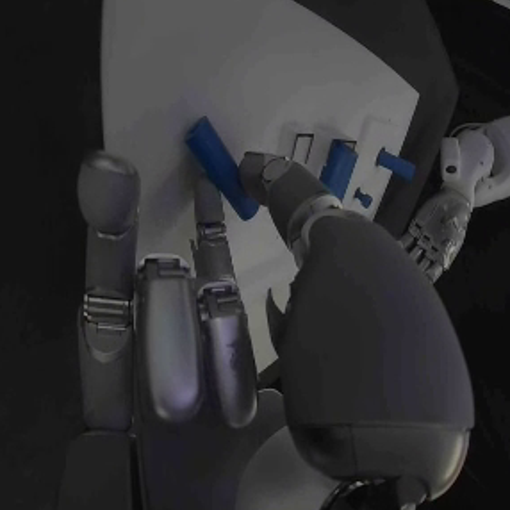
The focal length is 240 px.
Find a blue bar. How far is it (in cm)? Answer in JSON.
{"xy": [202, 139], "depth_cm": 11.2}
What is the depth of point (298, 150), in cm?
16.2
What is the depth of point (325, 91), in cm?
16.4
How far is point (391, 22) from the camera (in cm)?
17.0
